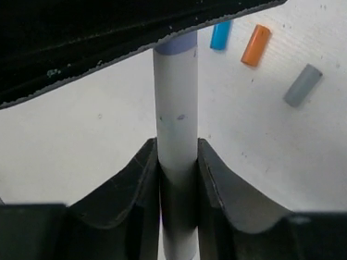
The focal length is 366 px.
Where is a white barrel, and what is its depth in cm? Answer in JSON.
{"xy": [176, 105], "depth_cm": 10.4}
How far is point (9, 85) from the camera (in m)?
0.065
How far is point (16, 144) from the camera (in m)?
0.386
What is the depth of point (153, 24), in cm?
7.7
